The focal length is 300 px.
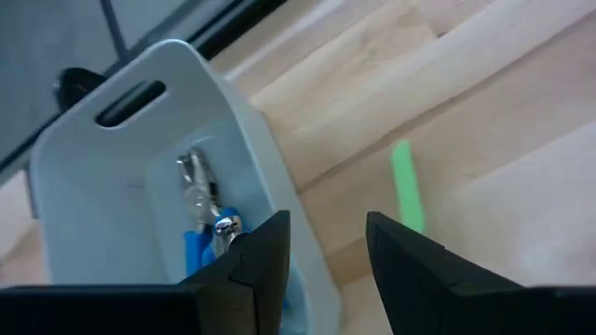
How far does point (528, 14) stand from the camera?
0.178 metres

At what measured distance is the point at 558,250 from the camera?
15.7cm

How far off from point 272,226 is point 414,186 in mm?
109

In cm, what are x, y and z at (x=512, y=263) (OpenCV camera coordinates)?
(11.6, 5.1, 16.4)

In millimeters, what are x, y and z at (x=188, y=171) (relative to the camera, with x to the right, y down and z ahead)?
(-89, 1, 239)

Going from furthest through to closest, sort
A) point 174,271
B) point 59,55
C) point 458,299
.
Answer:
1. point 59,55
2. point 174,271
3. point 458,299

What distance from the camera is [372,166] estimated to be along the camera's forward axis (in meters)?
0.198

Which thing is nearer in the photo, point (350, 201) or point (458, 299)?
point (458, 299)

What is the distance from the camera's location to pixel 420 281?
2.65 inches

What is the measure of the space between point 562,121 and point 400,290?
0.519ft

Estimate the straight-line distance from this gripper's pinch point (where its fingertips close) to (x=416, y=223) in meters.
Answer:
0.082

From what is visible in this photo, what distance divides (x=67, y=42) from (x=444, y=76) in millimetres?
2215

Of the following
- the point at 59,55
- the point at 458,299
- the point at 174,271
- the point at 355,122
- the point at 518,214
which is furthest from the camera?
the point at 59,55

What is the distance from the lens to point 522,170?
0.168 meters

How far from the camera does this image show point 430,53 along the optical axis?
19.5cm

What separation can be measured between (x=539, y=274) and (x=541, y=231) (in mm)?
23

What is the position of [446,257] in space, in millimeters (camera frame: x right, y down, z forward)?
(34, 20, 70)

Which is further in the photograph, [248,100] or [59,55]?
[59,55]

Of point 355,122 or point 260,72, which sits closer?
point 355,122

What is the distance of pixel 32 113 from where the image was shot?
174.8 centimetres

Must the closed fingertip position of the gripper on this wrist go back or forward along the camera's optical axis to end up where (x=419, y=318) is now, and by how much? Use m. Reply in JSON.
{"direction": "back", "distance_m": 0.041}

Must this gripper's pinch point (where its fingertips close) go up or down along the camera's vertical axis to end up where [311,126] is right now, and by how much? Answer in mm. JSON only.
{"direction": "up", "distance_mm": 51}

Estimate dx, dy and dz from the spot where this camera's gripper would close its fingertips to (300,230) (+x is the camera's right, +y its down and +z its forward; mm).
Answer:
(-10, 19, 82)

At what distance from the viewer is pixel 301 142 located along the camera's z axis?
0.219 meters

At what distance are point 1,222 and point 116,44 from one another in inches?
61.85

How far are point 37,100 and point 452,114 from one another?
2292mm

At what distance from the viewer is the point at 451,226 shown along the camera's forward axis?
6.96 inches
